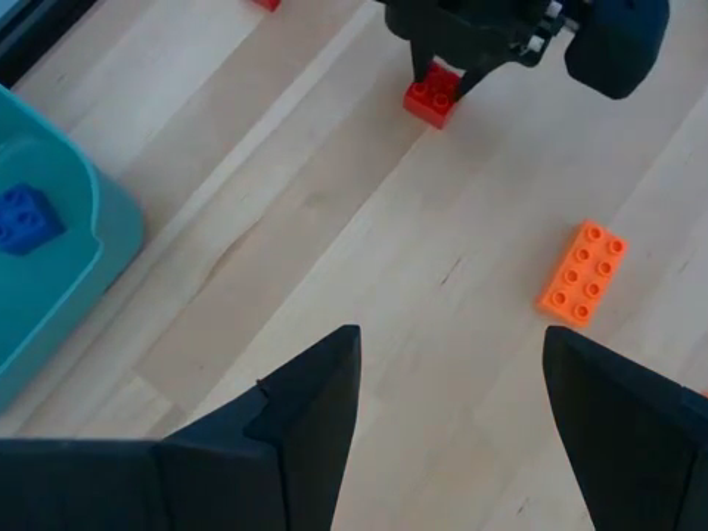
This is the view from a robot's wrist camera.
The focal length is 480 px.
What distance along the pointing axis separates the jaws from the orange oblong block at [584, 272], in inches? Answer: 7.5
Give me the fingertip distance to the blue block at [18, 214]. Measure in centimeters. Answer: 30.7
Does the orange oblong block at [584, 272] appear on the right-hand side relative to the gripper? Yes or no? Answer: yes
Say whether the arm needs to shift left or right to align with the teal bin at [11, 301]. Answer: left
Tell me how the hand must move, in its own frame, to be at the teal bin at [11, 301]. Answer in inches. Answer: 10.4 left, 2.6 down, 7.1 forward
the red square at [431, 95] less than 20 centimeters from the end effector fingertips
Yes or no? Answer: no
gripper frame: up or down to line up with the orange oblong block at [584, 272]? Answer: down
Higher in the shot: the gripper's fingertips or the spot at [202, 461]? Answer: the gripper's fingertips
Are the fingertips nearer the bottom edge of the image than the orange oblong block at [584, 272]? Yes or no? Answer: yes
